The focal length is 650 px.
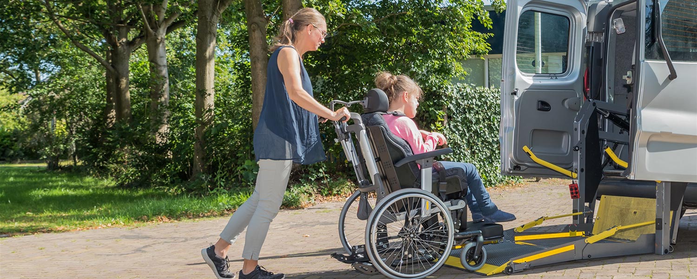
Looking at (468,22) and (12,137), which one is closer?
(468,22)

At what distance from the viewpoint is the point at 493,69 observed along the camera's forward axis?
1914 centimetres

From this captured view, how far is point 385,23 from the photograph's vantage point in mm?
10750

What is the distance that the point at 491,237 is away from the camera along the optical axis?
4672 mm

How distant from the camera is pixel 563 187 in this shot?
11477 mm

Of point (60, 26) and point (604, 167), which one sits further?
point (60, 26)

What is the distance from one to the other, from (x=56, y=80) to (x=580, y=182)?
2045cm

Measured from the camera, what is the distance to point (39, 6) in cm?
1770

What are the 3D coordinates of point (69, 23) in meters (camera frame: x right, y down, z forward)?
(-8.38, -3.50, 19.50)

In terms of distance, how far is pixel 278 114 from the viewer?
4.32m

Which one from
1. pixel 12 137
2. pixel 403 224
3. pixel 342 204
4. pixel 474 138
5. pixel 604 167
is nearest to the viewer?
pixel 403 224

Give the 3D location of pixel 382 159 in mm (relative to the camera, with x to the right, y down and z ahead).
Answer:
(240, 139, 4566)

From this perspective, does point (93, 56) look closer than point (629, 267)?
No

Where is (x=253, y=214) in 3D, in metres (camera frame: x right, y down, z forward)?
(-0.66, 0.52, 4.49)

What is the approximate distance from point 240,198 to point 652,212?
6.47 m

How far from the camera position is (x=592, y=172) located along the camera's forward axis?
5.17m

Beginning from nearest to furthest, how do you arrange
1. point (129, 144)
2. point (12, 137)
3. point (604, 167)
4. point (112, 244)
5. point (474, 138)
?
1. point (604, 167)
2. point (112, 244)
3. point (474, 138)
4. point (129, 144)
5. point (12, 137)

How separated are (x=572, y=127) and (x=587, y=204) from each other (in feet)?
3.94

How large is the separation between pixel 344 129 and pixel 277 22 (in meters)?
7.67

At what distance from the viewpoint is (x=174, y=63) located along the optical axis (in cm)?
2297

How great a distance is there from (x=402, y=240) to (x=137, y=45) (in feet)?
57.5

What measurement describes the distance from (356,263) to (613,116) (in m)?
2.55

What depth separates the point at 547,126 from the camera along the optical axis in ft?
20.3
